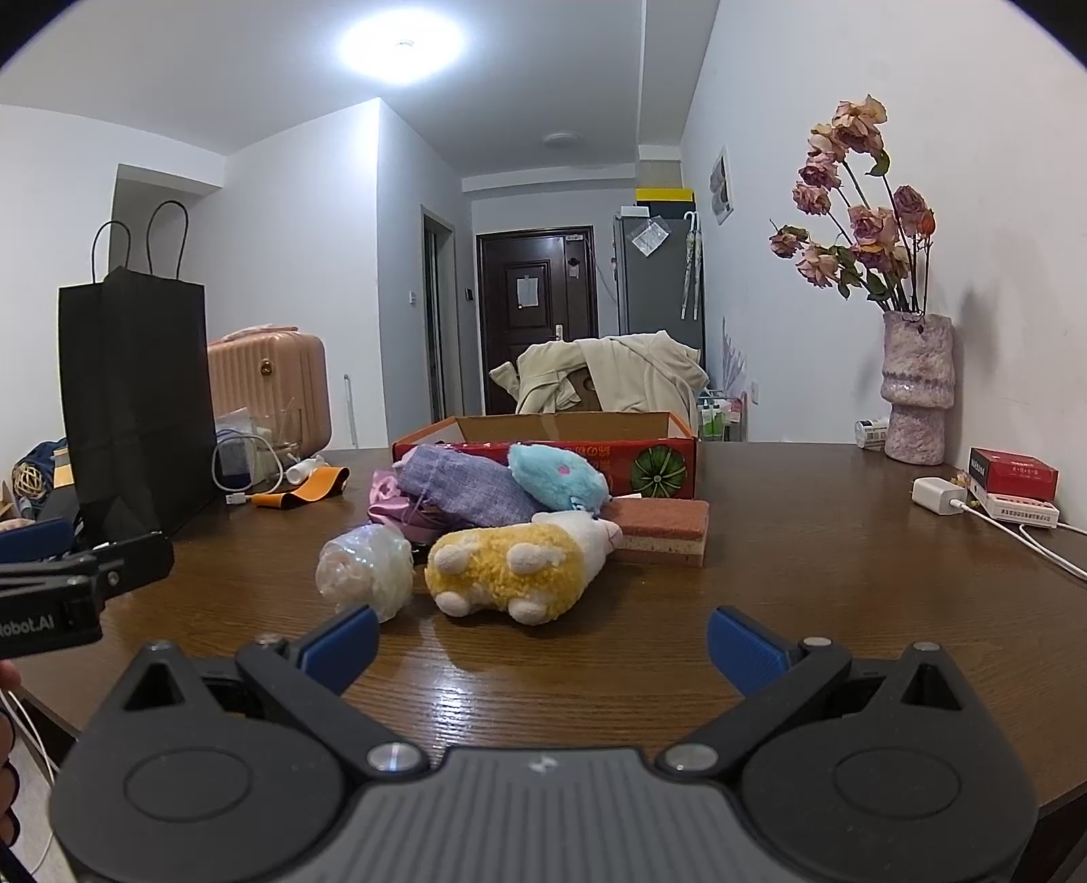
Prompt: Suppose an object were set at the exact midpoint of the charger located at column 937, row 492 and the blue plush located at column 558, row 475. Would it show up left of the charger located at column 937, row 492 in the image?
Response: yes

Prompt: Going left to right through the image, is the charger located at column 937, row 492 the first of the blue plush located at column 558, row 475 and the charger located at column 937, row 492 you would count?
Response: no

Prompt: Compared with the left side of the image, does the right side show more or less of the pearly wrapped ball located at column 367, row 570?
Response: less

